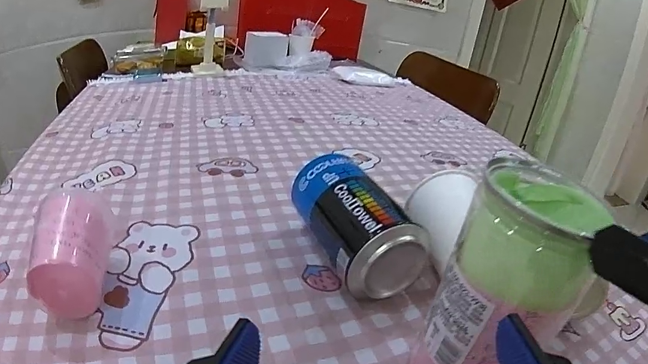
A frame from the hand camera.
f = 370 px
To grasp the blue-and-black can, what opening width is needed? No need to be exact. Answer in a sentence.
The width of the blue-and-black can is 6 cm.
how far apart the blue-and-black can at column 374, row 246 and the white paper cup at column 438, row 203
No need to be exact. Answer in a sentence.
The distance from the blue-and-black can at column 374, row 246 to the white paper cup at column 438, row 203 is 8 cm.
